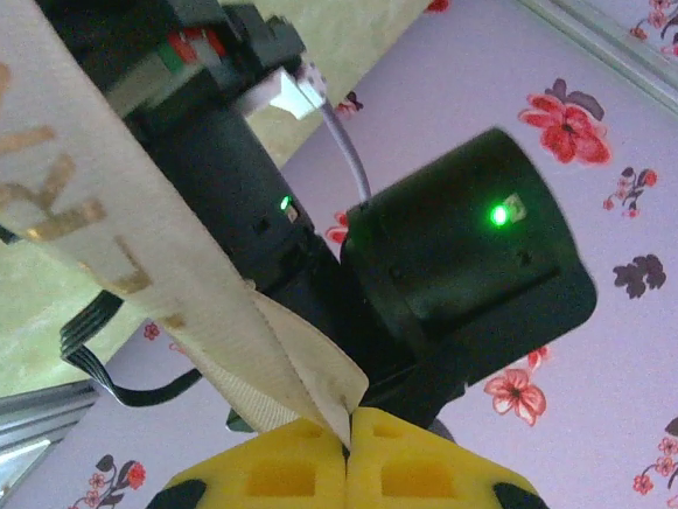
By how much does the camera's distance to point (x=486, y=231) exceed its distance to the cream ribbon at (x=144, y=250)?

It's 2.8 inches farther away.

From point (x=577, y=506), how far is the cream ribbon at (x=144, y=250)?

roughly 23.5 inches

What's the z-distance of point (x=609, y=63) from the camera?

It's roughly 21.3 inches from the lens.

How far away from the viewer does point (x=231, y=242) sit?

It's about 5.2 inches away.

